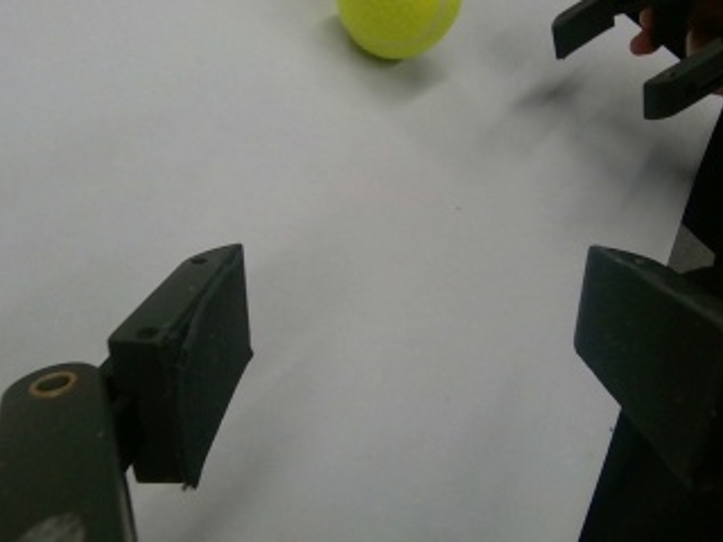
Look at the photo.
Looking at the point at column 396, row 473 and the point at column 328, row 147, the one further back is the point at column 328, row 147.
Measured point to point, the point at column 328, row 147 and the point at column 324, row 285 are 73 mm apart.
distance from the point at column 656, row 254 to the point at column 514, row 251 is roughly 110 mm
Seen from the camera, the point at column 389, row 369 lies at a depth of 185 mm.
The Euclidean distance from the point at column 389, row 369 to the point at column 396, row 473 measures 37 mm.
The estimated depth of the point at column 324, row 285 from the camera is 192 mm.
